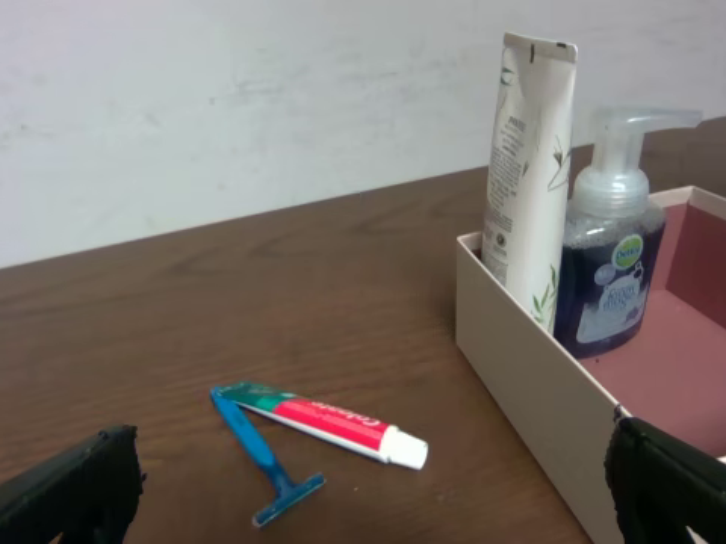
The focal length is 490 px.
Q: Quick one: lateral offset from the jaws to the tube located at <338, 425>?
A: Left by 15 millimetres.
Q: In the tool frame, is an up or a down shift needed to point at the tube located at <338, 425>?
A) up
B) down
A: B)
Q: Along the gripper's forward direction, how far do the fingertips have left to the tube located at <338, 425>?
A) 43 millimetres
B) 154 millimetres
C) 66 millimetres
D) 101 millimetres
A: B)
